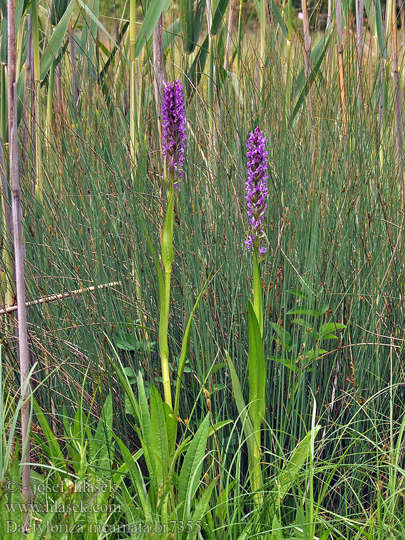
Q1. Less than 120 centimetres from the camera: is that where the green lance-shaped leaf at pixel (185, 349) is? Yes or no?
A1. Yes.

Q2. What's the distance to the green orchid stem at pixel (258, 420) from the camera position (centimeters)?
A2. Around 79.0 centimetres.

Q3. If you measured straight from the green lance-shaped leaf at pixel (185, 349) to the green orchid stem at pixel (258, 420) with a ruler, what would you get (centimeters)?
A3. Around 10.2 centimetres.

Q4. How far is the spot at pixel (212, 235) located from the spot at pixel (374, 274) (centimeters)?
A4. Around 20.1 centimetres.

